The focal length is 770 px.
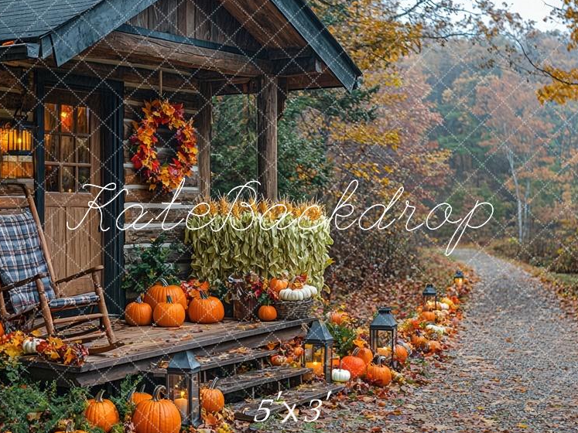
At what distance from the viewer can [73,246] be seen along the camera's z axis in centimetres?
745

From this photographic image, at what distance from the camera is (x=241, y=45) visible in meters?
8.18

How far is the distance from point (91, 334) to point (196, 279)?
2.01 meters

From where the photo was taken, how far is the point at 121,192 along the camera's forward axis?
7813mm

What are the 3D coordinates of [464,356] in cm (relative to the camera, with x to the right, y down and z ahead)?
(190, 151, 828)

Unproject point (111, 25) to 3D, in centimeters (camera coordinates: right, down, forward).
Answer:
(-141, -152, 609)

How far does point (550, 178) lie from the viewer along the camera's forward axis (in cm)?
2802

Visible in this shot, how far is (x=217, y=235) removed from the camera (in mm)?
7989

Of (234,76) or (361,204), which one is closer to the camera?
(234,76)

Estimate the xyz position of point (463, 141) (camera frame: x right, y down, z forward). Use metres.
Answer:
(7.10, -3.03, 31.08)

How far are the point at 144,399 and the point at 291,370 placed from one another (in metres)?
1.59

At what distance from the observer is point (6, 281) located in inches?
239

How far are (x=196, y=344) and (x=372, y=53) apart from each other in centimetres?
776

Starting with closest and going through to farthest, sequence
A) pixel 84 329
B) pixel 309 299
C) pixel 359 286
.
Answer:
pixel 84 329 → pixel 309 299 → pixel 359 286

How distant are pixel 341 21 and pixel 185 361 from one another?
28.8 ft

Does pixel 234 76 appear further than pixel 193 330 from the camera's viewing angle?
Yes

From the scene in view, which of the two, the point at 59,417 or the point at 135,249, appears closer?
the point at 59,417

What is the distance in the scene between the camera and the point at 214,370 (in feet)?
21.2

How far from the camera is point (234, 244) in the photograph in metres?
7.86

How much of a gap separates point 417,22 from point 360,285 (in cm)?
494

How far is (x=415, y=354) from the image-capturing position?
8.14 metres

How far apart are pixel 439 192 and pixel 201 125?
2253 centimetres

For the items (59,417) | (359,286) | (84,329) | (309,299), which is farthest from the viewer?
(359,286)
